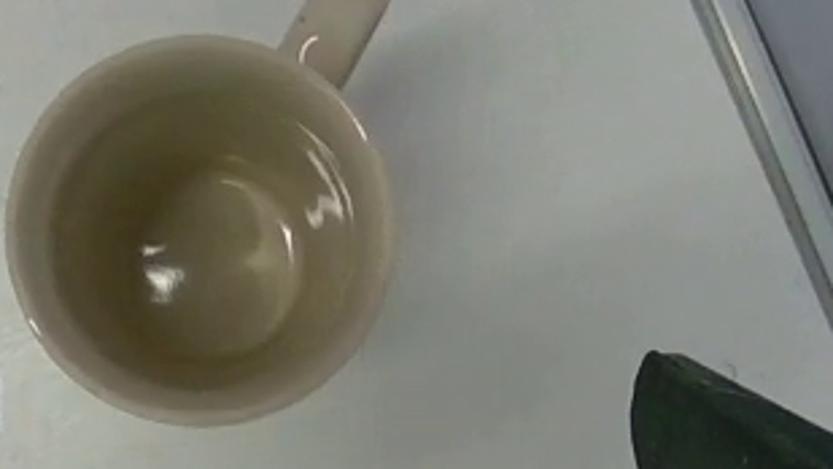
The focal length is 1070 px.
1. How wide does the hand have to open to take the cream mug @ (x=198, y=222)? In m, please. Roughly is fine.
0.09 meters
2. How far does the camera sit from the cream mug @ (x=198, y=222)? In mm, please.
381 millimeters
